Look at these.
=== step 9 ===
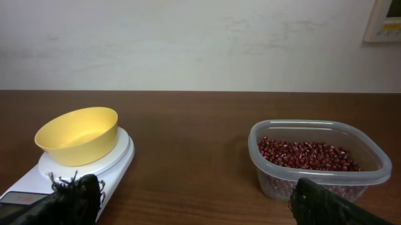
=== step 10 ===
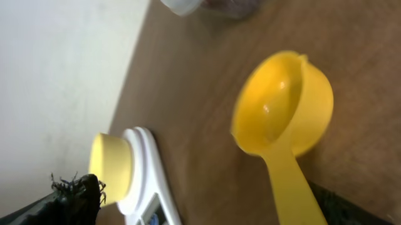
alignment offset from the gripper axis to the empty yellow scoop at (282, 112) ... Right: 61 millimetres and up: 9 millimetres.
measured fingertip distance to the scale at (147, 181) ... 221 millimetres.
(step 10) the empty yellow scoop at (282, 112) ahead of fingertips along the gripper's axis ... 63 millimetres.
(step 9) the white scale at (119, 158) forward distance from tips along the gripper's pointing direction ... 194 millimetres.
